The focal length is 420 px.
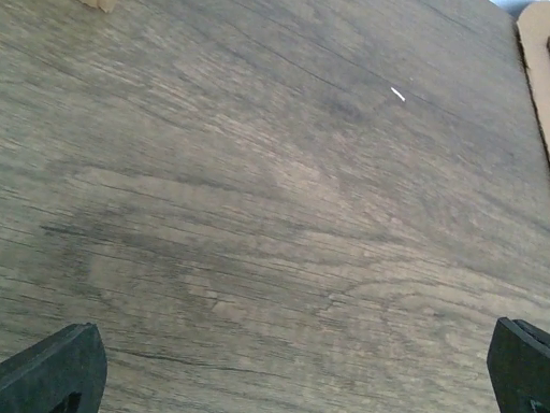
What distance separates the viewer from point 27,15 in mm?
211

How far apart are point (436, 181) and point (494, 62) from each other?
8.12 inches

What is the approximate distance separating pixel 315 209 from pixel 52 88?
14.6 cm

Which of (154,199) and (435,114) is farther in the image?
(435,114)

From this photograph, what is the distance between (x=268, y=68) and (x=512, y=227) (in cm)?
21.8

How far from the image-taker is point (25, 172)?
0.594 feet

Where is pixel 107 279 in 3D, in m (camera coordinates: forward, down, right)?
(0.178, 0.030, -0.069)

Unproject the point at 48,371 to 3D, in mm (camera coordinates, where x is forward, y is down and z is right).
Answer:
(79, 30, -41)

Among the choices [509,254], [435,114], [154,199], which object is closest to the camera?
[154,199]

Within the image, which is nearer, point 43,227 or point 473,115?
point 43,227

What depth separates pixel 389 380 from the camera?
21.5 centimetres

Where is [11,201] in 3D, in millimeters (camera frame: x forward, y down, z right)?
(175, -2, -107)

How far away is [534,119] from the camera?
1.310ft

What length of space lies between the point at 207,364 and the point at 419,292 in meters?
0.132

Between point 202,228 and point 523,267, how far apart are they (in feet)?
0.780

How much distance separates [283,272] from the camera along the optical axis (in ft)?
0.700

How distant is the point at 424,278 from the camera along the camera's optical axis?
0.253m

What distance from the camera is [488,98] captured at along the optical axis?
37.7cm

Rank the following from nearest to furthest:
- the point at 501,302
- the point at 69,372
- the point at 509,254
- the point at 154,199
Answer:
the point at 69,372 → the point at 154,199 → the point at 501,302 → the point at 509,254

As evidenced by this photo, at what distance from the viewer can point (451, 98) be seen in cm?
35.0

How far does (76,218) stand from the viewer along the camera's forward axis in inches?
7.18

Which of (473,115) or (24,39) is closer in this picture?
(24,39)

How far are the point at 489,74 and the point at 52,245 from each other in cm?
40.2
